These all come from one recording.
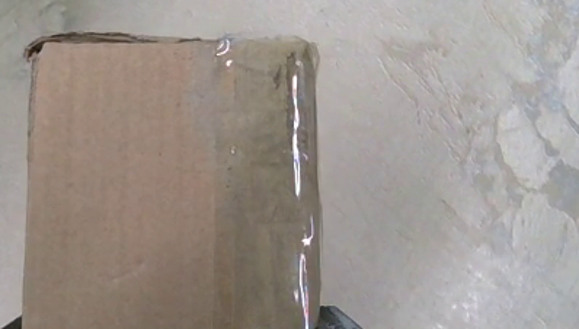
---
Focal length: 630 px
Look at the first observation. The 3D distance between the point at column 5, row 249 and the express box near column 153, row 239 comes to 20.8 cm.
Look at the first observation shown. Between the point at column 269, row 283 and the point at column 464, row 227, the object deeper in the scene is the point at column 464, row 227.
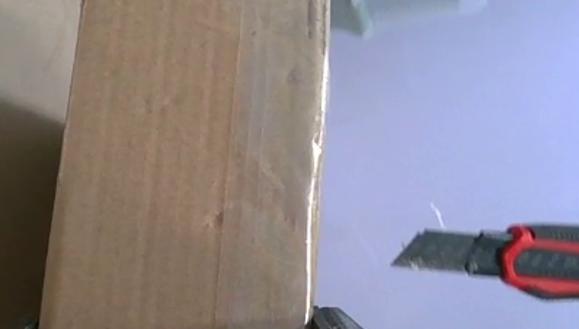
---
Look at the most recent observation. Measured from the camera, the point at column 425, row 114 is 78.0 cm away.
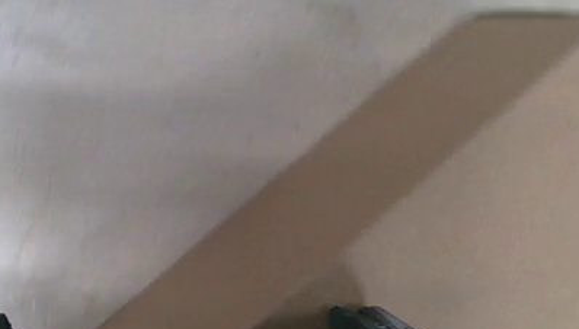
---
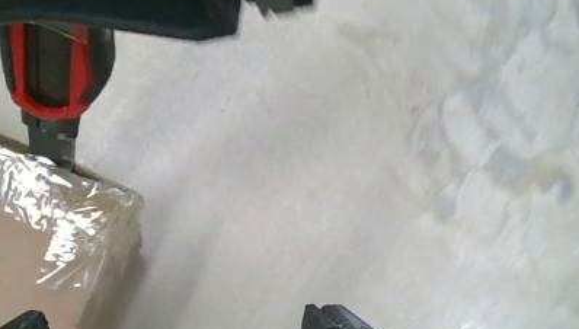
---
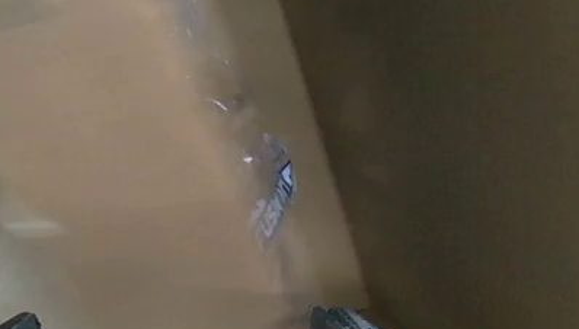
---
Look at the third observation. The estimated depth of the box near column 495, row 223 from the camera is 15.8 cm.
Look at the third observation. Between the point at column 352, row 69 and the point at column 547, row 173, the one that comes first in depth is the point at column 547, row 173.
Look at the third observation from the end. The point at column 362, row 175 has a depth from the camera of 17.0 cm.
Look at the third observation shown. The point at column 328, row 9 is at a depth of 19.7 cm.
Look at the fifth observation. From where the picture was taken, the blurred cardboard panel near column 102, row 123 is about 12.3 cm away.
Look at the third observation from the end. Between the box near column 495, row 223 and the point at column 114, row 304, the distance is 11.7 cm.
